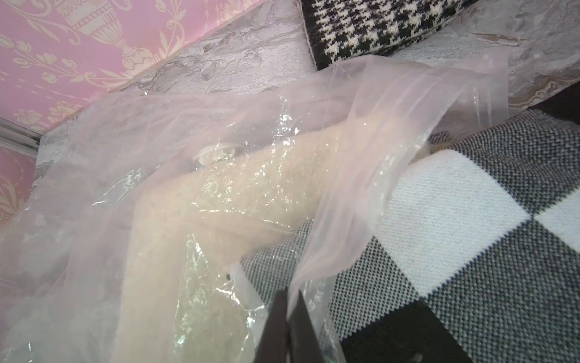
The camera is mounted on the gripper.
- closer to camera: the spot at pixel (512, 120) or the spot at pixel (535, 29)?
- The spot at pixel (512, 120)
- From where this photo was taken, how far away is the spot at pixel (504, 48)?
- Roughly 10.7 inches
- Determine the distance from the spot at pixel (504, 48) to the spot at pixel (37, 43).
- Roughly 28.5 inches
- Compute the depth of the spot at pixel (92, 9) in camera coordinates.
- Roughly 14.9 inches
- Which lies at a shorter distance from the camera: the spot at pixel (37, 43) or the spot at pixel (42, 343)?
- The spot at pixel (42, 343)
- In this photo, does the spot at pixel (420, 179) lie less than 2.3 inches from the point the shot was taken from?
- No
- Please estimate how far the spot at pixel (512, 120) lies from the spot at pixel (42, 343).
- Roughly 22.2 inches
